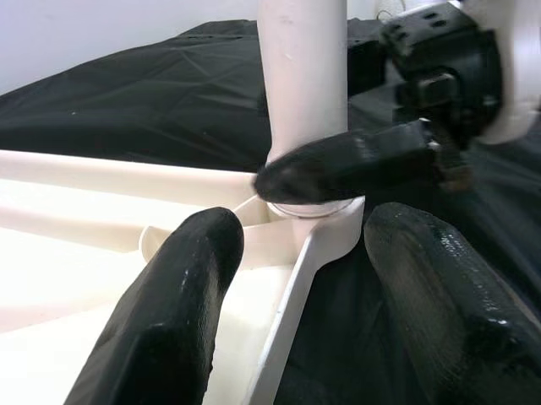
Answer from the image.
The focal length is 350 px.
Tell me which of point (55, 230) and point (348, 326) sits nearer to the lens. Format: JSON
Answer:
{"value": "point (348, 326)"}
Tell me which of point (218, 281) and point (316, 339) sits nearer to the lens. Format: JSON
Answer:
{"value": "point (218, 281)"}
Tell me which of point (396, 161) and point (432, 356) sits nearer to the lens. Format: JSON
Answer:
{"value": "point (432, 356)"}
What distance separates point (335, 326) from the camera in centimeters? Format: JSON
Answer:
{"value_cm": 16.1}
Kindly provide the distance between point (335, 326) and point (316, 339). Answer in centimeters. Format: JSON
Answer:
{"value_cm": 1.1}
